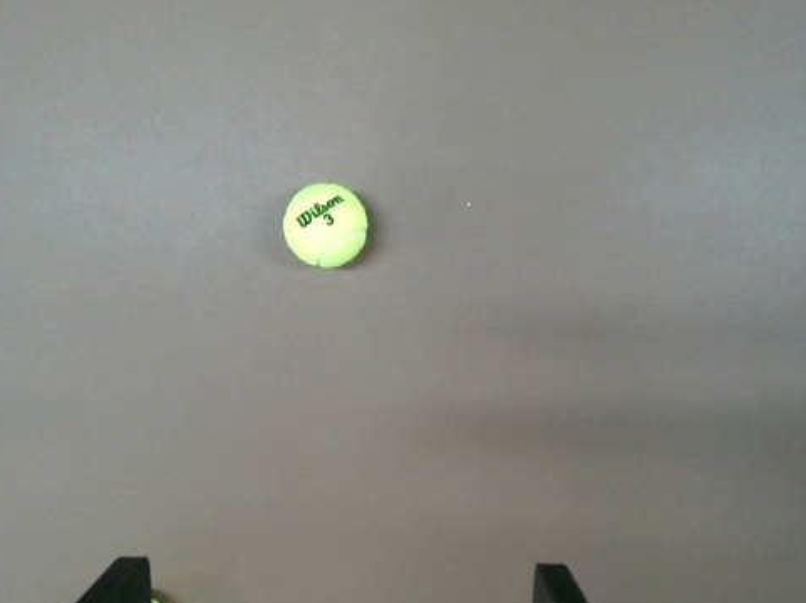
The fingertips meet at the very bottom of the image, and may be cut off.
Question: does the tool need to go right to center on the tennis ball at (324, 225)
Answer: no

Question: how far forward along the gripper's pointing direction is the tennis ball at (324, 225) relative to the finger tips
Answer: 36.0 centimeters

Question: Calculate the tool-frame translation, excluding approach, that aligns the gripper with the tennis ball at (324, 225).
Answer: left by 3.7 centimeters, up by 13.2 centimeters

